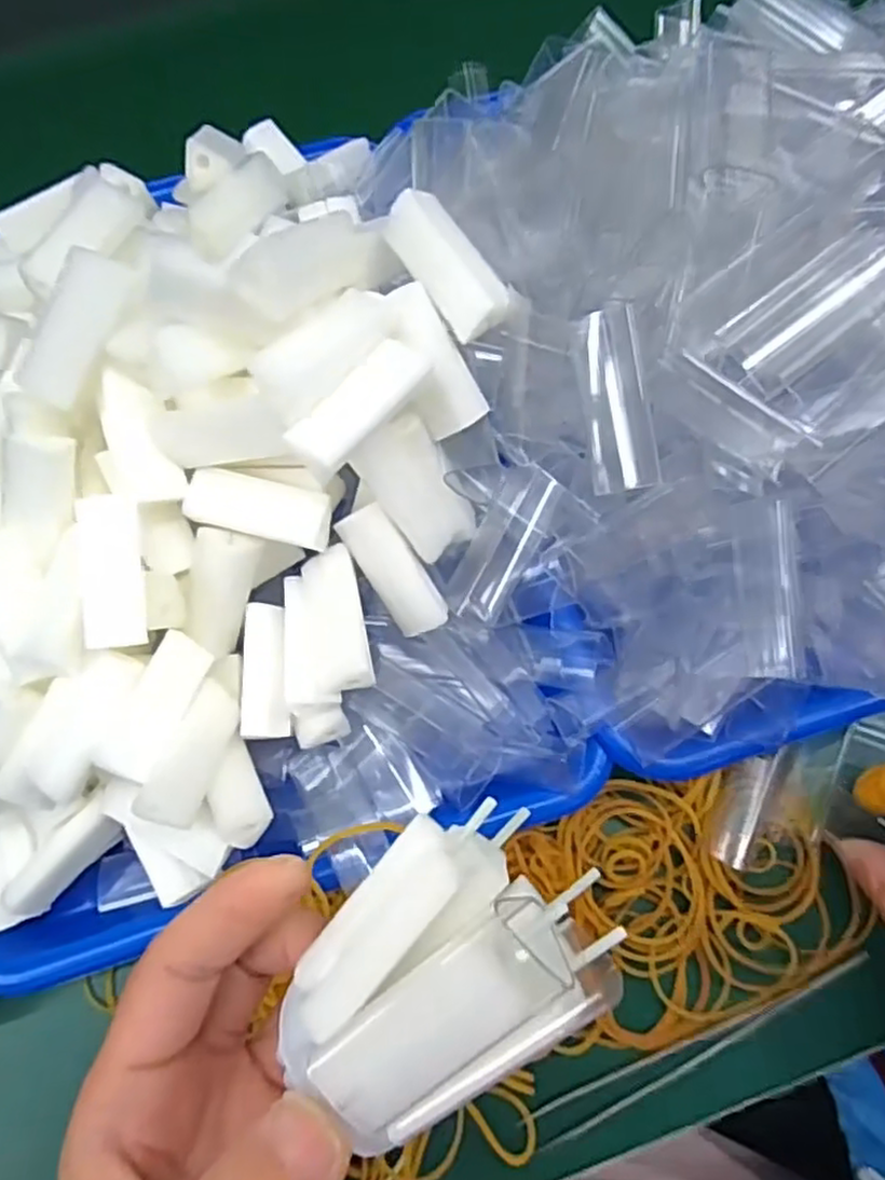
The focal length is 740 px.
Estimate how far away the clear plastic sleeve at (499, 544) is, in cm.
25.6
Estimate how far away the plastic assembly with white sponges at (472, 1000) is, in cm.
14.4
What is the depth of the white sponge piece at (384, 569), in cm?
24.3
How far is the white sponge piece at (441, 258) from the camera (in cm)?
22.8
